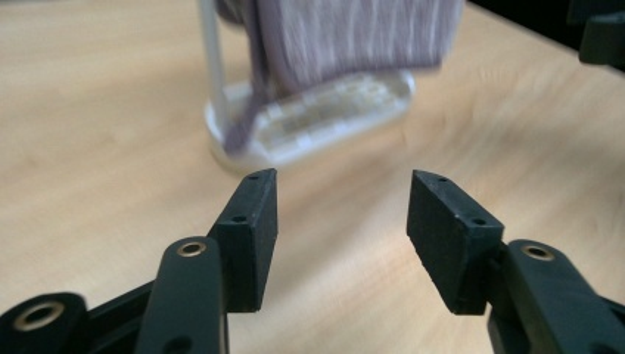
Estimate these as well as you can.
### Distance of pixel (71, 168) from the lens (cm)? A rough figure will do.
About 19cm

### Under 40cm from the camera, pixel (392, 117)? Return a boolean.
True

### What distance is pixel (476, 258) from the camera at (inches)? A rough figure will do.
About 3in

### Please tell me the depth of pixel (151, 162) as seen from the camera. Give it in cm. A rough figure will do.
About 20cm

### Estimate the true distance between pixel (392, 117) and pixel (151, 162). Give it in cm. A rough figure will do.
About 17cm

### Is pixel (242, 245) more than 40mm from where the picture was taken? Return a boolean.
True

